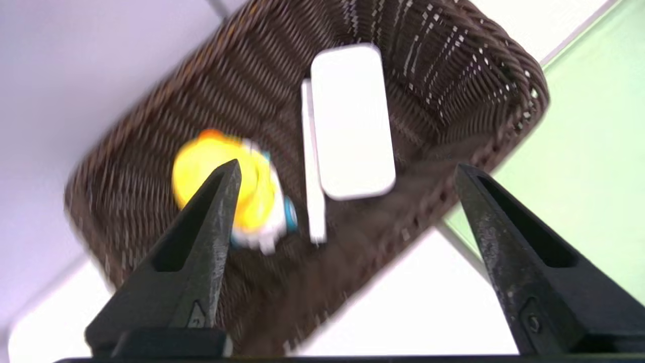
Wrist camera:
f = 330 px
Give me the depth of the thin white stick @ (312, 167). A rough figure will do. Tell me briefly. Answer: From the viewpoint of this photo, the thin white stick @ (312, 167) is 0.29 m away.
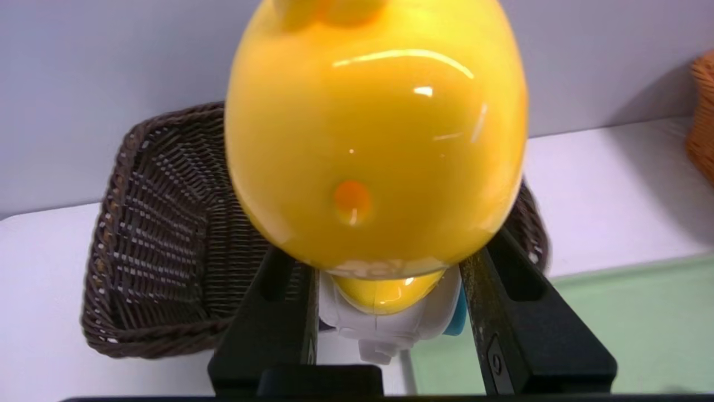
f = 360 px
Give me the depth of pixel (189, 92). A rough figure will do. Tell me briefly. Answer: From the viewpoint of this photo, pixel (189, 92) is 0.30 m away.
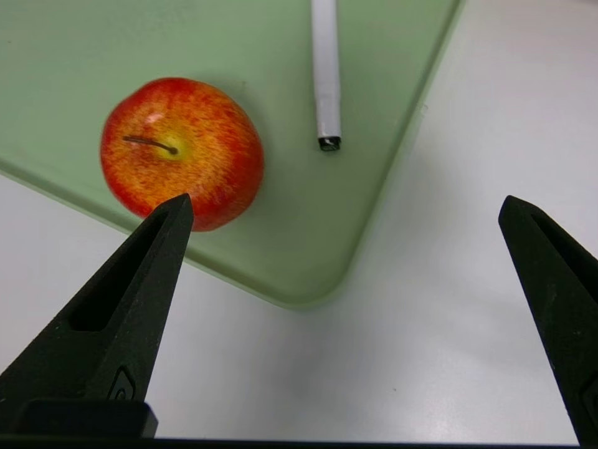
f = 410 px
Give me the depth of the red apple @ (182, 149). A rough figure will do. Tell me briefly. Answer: From the viewpoint of this photo, the red apple @ (182, 149) is 0.19 m away.
